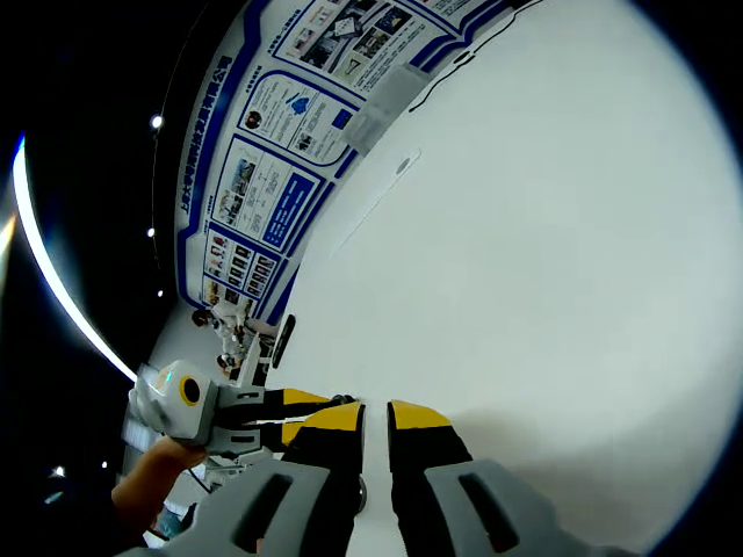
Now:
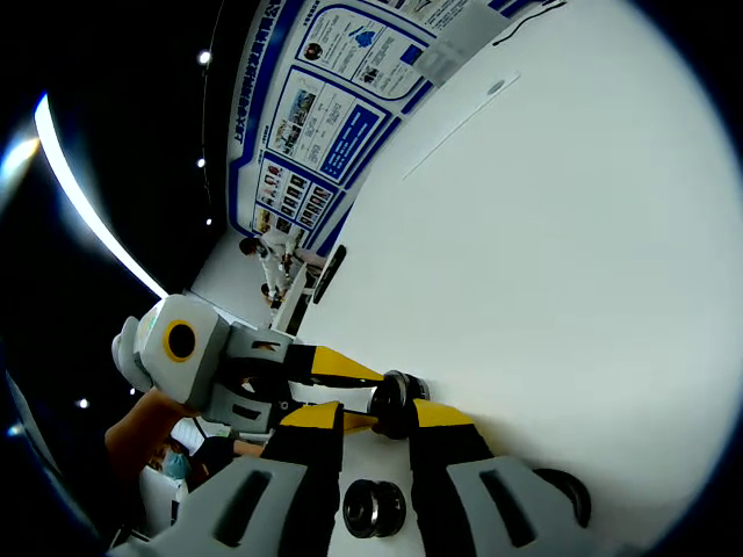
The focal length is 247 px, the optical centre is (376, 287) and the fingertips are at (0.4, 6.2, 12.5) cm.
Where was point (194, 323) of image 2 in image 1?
[197, 378]
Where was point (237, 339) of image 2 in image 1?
[225, 394]
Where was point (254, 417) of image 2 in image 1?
[249, 440]
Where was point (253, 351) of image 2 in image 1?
[239, 400]
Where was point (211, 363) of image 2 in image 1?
[210, 410]
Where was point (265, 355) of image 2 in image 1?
[249, 401]
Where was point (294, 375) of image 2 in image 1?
[271, 412]
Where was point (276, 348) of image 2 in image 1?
[256, 395]
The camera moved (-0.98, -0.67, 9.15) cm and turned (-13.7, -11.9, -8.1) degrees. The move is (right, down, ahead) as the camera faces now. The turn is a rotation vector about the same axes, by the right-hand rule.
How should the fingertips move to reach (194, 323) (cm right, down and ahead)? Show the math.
Match in image 1: (197, 378)
Lens distortion: too large to triangulate
Depth ≈ 13.1 cm
Right of the camera ≈ -12.2 cm
Down from the camera ≈ 2.4 cm
Offset = (right, down, depth) − fingertips = (-12.2, 2.4, 13.1) − (0.4, 6.2, 12.5) = (-12.6, -3.8, 0.6) cm
Between the fingers? no
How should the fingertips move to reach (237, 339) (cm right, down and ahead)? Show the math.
Match in image 1: (225, 394)
Lens distortion: too large to triangulate
Depth ≈ 16.4 cm
Right of the camera ≈ -10.6 cm
Down from the camera ≈ 4.0 cm
Offset = (right, down, depth) − fingertips = (-10.6, 4.0, 16.4) − (0.4, 6.2, 12.5) = (-11.0, -2.2, 3.9) cm
Between the fingers? no
